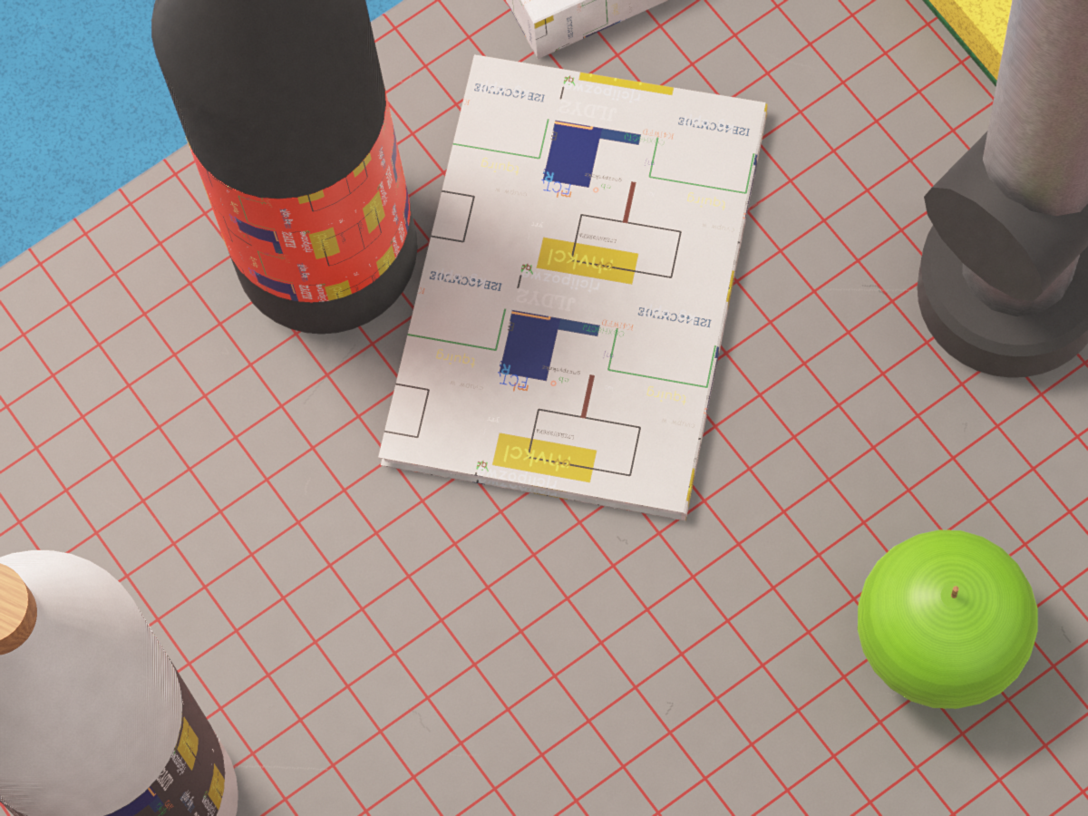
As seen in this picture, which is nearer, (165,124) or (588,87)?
(588,87)

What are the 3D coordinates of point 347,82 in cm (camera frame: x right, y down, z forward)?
(-7.9, -13.1, 119.8)

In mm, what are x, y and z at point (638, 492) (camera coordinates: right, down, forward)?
(43, 39, 1357)

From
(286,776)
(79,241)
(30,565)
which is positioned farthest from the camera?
(79,241)

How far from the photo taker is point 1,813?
4.368 ft

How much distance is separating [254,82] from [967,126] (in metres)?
0.405

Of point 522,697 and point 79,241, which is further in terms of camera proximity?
point 79,241

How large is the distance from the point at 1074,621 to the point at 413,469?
12.19 inches

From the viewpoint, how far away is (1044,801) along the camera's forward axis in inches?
51.62

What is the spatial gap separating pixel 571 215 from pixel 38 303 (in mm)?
258

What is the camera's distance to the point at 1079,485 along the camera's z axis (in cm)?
136.1

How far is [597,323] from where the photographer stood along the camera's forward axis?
138.7cm

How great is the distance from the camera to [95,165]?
2.159m

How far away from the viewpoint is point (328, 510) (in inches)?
54.09

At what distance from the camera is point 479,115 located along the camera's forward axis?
142.7cm

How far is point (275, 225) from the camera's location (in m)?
1.286

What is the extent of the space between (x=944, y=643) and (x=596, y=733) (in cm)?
16.7

